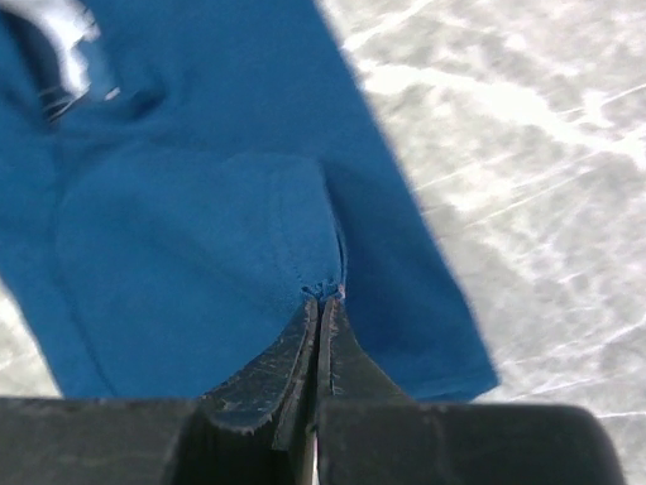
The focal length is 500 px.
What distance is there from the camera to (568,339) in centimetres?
29.3

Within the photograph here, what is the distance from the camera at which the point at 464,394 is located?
284mm

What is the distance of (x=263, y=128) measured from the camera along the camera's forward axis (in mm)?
267

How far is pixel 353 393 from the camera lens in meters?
0.079

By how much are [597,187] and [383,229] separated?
0.410ft

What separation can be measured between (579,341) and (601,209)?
81 millimetres

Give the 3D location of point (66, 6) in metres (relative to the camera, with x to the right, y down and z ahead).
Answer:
(-0.133, -0.122, 0.262)

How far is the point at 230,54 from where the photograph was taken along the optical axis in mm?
261

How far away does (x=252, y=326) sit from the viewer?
28.1cm

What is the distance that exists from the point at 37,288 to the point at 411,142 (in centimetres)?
22.9

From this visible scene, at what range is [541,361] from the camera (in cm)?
29.6

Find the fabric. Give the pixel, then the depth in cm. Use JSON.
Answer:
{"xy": [180, 230], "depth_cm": 26.6}

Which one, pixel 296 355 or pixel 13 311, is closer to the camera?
pixel 296 355

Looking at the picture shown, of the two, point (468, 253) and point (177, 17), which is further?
point (468, 253)

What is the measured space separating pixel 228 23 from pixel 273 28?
0.077 feet

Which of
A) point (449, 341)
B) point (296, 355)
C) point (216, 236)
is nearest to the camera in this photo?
point (296, 355)

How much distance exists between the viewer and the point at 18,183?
271mm

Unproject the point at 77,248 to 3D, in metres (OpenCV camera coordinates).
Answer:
(-0.137, 0.003, 0.280)
